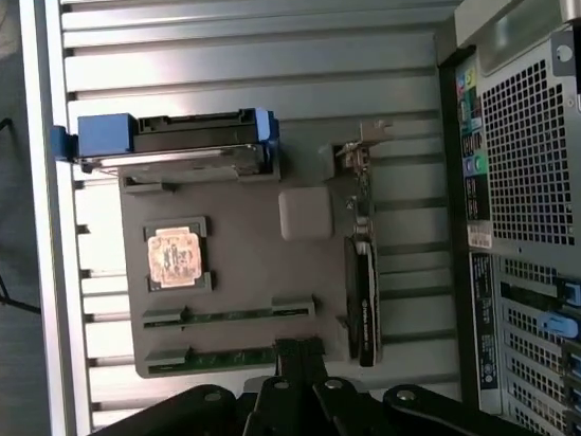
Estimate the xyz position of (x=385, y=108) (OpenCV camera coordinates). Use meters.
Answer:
(0.085, -0.099, 0.375)

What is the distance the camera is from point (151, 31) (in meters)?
0.37

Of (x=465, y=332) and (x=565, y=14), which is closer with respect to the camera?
(x=565, y=14)

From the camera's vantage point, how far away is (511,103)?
0.926 feet

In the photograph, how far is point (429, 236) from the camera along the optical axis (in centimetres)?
37.8

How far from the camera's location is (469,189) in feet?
1.16

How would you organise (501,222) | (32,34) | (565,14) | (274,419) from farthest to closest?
(32,34) > (501,222) > (565,14) > (274,419)

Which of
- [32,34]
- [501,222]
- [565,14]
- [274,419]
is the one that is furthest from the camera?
[32,34]

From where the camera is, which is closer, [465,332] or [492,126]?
[492,126]

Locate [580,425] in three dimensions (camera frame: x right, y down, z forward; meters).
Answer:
(0.163, 0.117, 0.239)

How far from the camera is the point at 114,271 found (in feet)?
1.21

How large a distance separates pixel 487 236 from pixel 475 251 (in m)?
0.03

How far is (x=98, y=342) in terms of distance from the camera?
0.37 meters

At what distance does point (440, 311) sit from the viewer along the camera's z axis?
0.38m

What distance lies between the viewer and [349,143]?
286mm

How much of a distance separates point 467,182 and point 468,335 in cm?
13.4

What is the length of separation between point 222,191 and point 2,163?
1.13m

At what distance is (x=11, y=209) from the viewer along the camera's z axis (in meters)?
1.17

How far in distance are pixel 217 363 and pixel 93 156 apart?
21.4 cm

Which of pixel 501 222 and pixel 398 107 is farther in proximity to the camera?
pixel 398 107

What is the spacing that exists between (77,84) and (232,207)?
7.04 inches

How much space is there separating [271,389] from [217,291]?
10.47 inches

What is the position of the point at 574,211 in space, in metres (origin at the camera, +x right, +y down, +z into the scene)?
(0.158, -0.004, 0.235)
